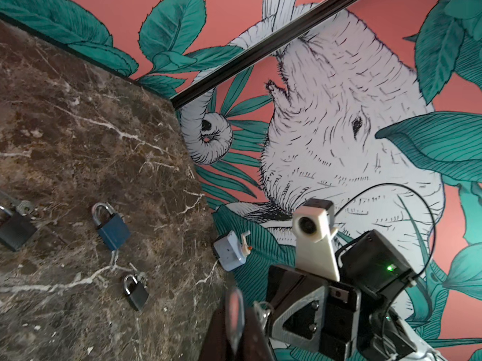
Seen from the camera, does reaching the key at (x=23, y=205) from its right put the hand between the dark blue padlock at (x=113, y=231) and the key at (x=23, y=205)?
Yes.
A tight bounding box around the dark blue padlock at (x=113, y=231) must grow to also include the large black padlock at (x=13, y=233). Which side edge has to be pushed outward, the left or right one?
Left.
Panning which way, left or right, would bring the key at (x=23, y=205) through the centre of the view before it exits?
Left.
